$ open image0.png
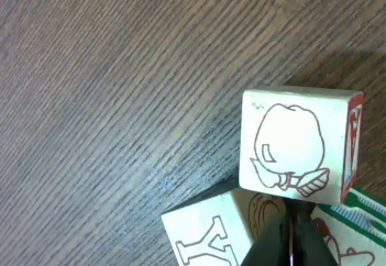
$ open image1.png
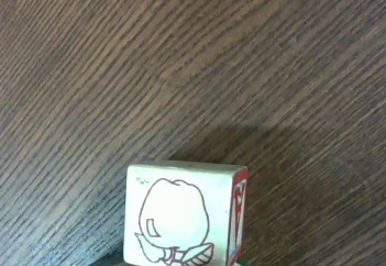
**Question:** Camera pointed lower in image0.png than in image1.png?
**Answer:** Yes

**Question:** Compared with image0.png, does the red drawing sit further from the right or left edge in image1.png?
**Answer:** Right

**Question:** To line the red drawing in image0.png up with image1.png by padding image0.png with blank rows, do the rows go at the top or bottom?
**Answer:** Top

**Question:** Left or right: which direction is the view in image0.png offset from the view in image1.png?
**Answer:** Left

